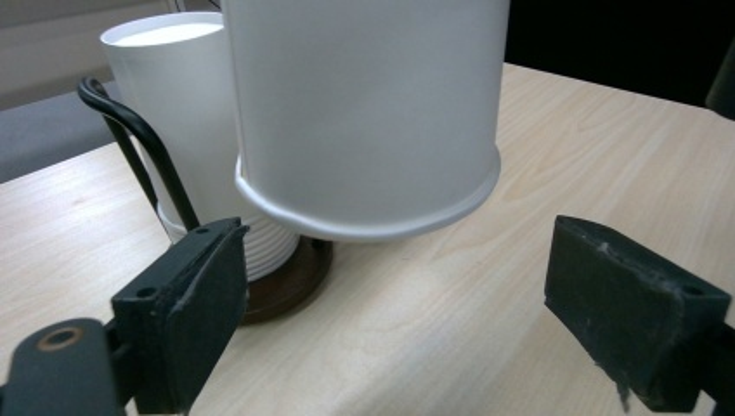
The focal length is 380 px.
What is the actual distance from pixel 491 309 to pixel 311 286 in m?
0.104

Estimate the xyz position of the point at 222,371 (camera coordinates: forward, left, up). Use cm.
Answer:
(18.7, 7.2, -8.2)

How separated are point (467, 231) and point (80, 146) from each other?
2.013 metres

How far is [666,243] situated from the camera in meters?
0.247

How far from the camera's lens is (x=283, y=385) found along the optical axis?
0.181 m

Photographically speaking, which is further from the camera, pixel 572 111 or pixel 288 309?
pixel 572 111

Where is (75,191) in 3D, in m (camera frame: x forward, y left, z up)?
(0.306, 0.240, 0.014)

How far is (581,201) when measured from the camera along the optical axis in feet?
0.925

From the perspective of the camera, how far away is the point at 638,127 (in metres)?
0.370

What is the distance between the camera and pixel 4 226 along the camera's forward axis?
276mm

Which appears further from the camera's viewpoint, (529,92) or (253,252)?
(529,92)

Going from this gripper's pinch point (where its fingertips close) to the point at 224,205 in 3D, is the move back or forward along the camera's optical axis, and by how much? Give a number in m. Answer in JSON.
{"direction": "forward", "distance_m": 0.071}

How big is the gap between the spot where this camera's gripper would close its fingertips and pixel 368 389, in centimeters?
10.3

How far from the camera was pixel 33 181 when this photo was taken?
0.318 metres

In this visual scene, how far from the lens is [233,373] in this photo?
186mm

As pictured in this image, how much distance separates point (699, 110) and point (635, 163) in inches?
6.22

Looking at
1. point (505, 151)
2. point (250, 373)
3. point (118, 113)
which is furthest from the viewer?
point (505, 151)

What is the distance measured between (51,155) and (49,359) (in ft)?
6.890

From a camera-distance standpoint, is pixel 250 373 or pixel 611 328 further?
pixel 250 373

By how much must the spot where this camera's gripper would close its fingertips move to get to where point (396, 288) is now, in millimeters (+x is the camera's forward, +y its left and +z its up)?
(111, -7, -40)

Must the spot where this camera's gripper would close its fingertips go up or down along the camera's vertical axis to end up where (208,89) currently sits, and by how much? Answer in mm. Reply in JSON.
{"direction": "up", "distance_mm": 58}

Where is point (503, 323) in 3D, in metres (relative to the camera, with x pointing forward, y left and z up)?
(0.204, -0.074, -0.062)

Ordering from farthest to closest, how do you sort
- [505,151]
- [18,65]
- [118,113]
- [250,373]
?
[18,65], [505,151], [250,373], [118,113]

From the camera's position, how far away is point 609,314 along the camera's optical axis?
76 millimetres

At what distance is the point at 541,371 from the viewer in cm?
18.3

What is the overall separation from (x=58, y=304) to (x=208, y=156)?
0.481ft

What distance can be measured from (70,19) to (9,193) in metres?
1.306
